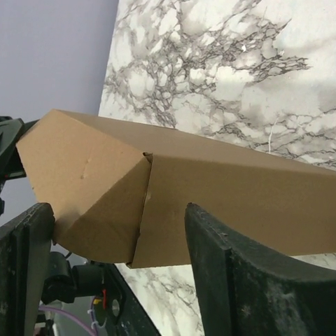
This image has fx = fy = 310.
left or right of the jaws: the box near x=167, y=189 right
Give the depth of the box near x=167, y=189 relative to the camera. around 144 millimetres
